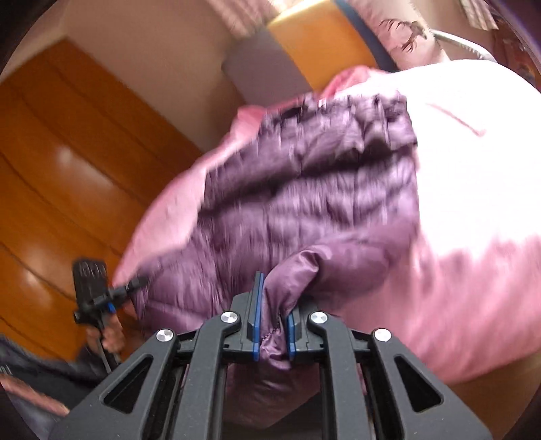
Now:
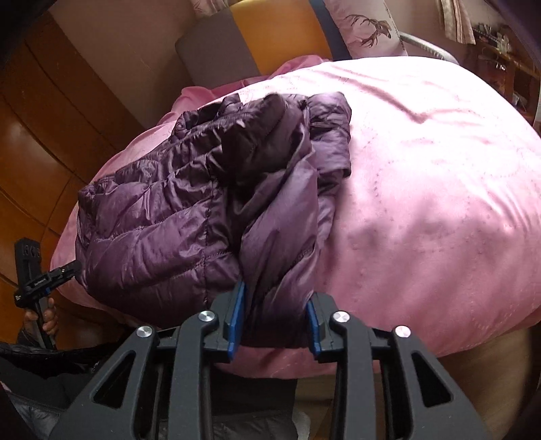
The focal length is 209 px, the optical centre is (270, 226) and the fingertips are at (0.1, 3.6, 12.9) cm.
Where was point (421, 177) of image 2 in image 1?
[489, 192]
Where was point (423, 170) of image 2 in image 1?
[490, 185]
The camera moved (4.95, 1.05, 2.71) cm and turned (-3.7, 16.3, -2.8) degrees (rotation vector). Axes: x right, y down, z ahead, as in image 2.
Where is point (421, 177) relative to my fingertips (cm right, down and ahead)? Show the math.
In image 1: (489, 192)
Lens distortion: too large to triangulate
Estimated depth ≈ 15.1 cm
Right of the camera ≈ 14.0 cm
Down from the camera ≈ -4.5 cm
From the fingertips = (right, down, depth) - fingertips = (14.0, -4.5, 15.1) - (0.1, 3.6, 12.9) = (13.9, -8.1, 2.2) cm
If I closed now, would that point be between the fingertips? no
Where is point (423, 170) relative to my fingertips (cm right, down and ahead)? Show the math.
In image 1: (490, 185)
Lens distortion: too large to triangulate
Estimated depth ≈ 15.4 cm
Right of the camera ≈ 14.6 cm
Down from the camera ≈ -5.4 cm
From the fingertips = (right, down, depth) - fingertips = (14.6, -5.4, 15.4) - (0.1, 3.6, 12.9) = (14.5, -9.0, 2.5) cm
If I closed now, would that point be between the fingertips? no
